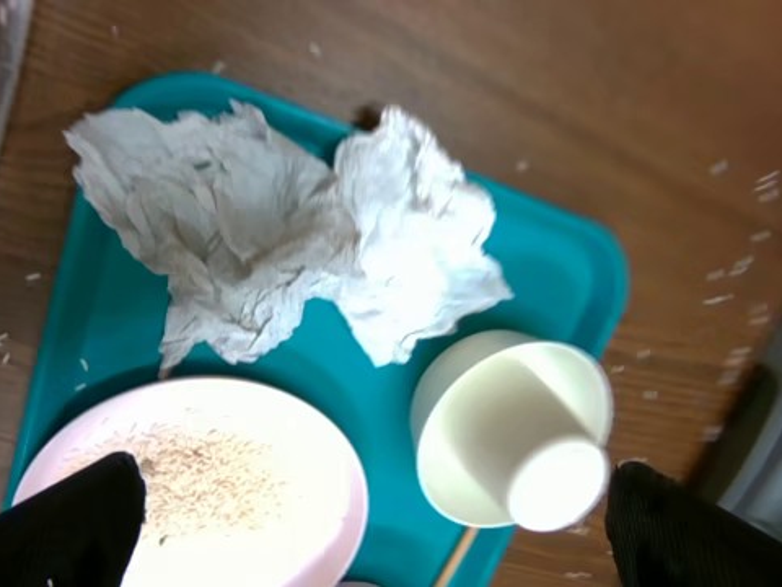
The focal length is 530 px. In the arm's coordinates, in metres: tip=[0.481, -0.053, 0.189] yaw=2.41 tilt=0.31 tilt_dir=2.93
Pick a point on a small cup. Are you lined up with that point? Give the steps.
Small cup: at (512, 401)
Going straight down, the gripper lands at: (283, 268)
Error right in the picture ≈ 0.113 m
Error up in the picture ≈ -0.075 m
Picture right, in the arm's axes = (cos(yaw), sin(yaw)) = (cos(2.41), sin(2.41)) = (-0.744, 0.668)
Picture up, in the arm's axes = (-sin(yaw), cos(yaw)) = (-0.668, -0.744)
Move = error right * picture right + error up * picture up = 0.113 * (-0.744, 0.668) + (-0.075) * (-0.668, -0.744) = (-0.034, 0.131) m
Target = tip + move = (0.481, -0.053) + (-0.034, 0.131) = (0.447, 0.078) m
Length of the move = sqrt((-0.034)^2 + 0.131^2) = 0.135 m
Lined up (within 0.02 m)? 0.135 >= 0.02, so no
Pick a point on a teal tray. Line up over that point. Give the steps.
Teal tray: at (559, 253)
Going straight down, the gripper lands at: (283, 268)
Error right in the picture ≈ 0.166 m
Error up in the picture ≈ -0.010 m (measured in the arm's xy plane; from this camera angle, the point appears above the landing spot)
Picture right, in the arm's axes = (cos(yaw), sin(yaw)) = (cos(2.41), sin(2.41)) = (-0.744, 0.668)
Picture up, in the arm's axes = (-sin(yaw), cos(yaw)) = (-0.668, -0.744)
Move = error right * picture right + error up * picture up = 0.166 * (-0.744, 0.668) + (-0.010) * (-0.668, -0.744) = (-0.117, 0.118) m
Target = tip + move = (0.481, -0.053) + (-0.117, 0.118) = (0.364, 0.065) m
Length of the move = sqrt((-0.117)^2 + 0.118^2) = 0.166 m
Lined up already (within 0.02 m)? 0.166 >= 0.02, so no
